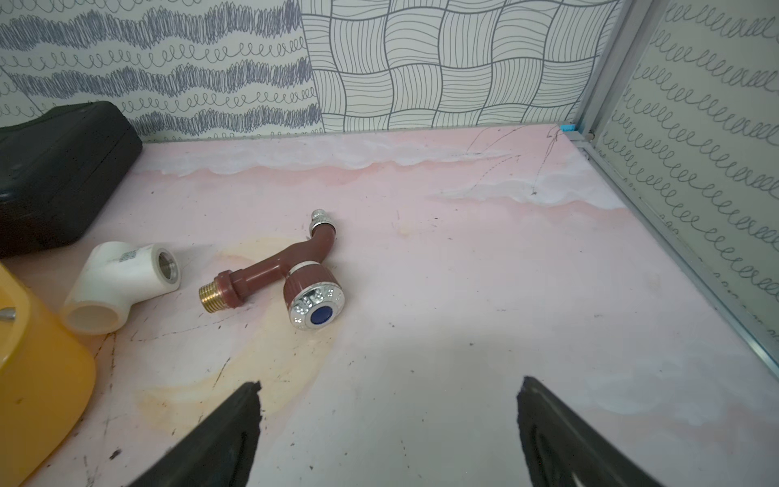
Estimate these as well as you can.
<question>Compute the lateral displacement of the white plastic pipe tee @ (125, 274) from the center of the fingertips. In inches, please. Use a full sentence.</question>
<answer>To be in line with the white plastic pipe tee @ (125, 274), the fingertips should slide 7.4 in left.</answer>
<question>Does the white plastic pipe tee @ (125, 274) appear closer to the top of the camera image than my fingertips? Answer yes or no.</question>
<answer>Yes.</answer>
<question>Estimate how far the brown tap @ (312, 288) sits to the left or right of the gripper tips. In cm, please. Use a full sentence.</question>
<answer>The side-to-side move that centers the gripper on the brown tap @ (312, 288) is 4.8 cm left.</answer>
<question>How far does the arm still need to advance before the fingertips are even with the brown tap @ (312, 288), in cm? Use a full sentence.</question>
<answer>The forward offset of the brown tap @ (312, 288) from the gripper's fingertips along the tool axis is 8.0 cm.</answer>
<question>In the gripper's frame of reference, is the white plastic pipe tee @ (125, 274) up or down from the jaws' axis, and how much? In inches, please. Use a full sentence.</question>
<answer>The up/down move of the end effector in its own frame that lines it up with the white plastic pipe tee @ (125, 274) is 0.9 in down.</answer>
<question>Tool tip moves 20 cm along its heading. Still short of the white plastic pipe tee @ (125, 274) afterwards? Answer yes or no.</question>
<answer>no</answer>
